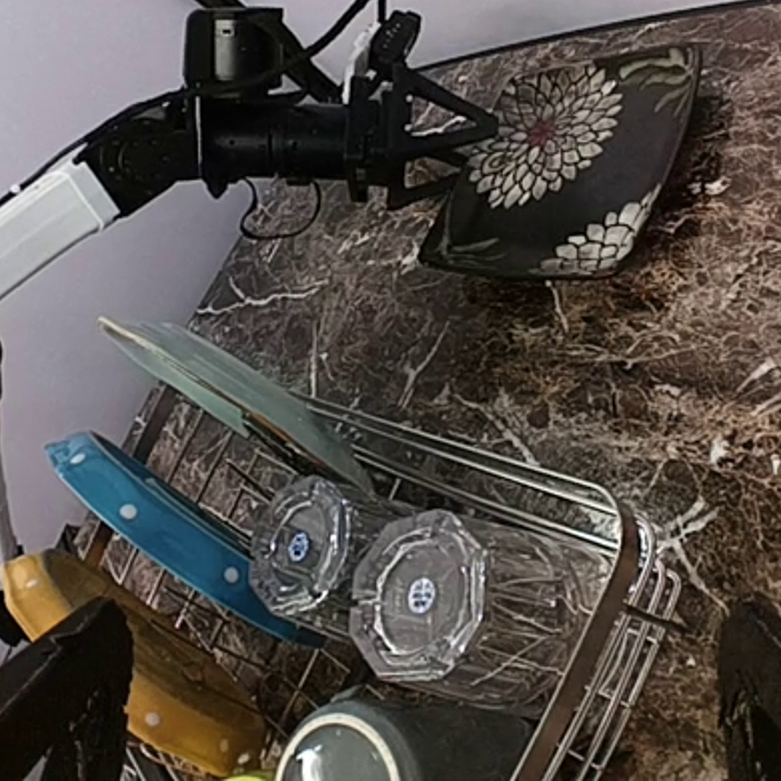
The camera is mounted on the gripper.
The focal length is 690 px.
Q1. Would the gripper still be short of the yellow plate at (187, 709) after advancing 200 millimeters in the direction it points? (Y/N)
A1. N

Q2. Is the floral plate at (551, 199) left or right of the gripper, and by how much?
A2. right: 86 millimeters

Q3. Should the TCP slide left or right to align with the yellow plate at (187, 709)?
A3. left

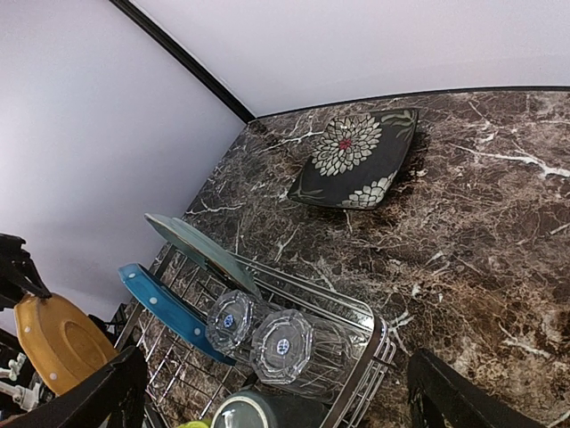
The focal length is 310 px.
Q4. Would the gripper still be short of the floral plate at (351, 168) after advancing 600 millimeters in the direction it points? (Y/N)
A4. N

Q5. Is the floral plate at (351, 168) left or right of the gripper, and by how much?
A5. right: 116 millimeters

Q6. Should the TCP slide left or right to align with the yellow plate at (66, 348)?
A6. left

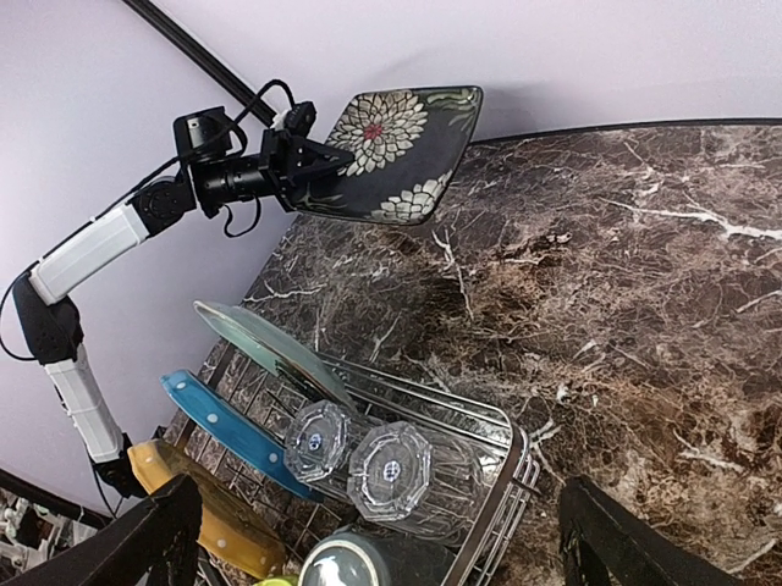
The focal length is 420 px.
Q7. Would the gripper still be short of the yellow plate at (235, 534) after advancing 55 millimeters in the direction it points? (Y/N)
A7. Y

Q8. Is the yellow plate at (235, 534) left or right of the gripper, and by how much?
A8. left: 119 millimeters

